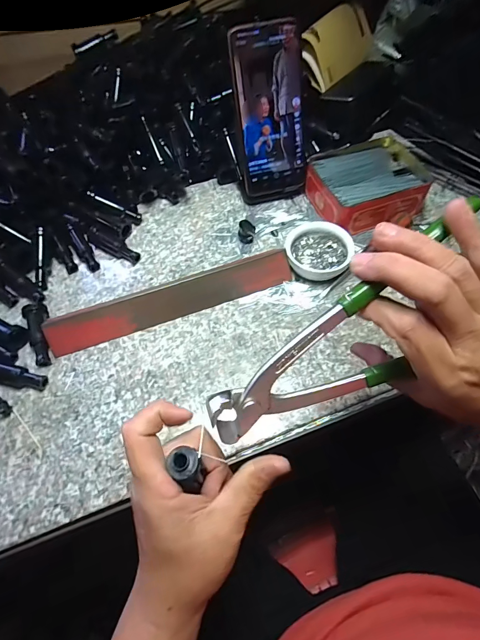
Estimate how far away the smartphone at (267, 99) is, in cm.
41.5
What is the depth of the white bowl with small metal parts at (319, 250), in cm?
40.7
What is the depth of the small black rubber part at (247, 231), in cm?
43.2
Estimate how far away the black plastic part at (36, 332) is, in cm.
37.0
